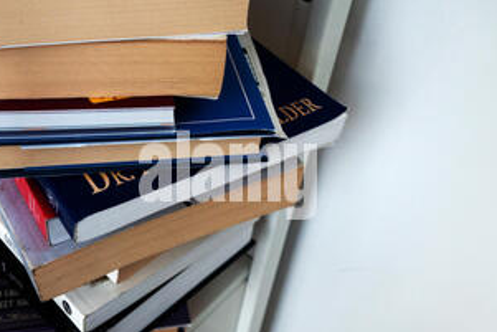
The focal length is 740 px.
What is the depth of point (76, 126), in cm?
40.9
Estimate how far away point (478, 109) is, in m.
0.55
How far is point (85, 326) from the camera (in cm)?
47.5
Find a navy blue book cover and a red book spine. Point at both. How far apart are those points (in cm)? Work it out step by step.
Navy blue book cover: pixel (189, 118), depth ≈ 42.6 cm
Red book spine: pixel (37, 203), depth ≈ 43.0 cm
Gap across the image ≈ 10.2 cm
Depth gap = 43.0 − 42.6 = 0.4 cm
Distance = √(gap across the image² + depth gap²) = √(10.2² + 0.4²) = 10.2 cm
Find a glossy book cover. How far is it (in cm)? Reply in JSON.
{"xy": [127, 182], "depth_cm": 43.8}
